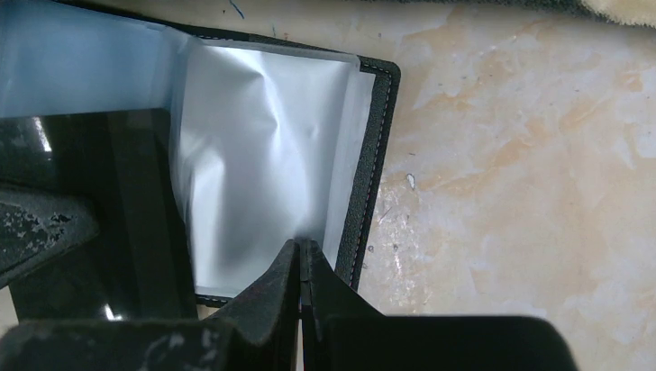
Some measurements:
[INFO] pixel (151, 158) z-depth: 14.1 centimeters.
[INFO] pixel (88, 198) z-depth: 13.8 centimeters.
[INFO] pixel (302, 73) z-depth: 14.3 centimeters.
[INFO] pixel (403, 168) z-depth: 15.9 centimeters.
[INFO] pixel (568, 238) z-depth: 16.7 centimeters.
[INFO] pixel (95, 14) z-depth: 14.3 centimeters.
[INFO] distance from camera to pixel (250, 134): 14.2 centimeters.
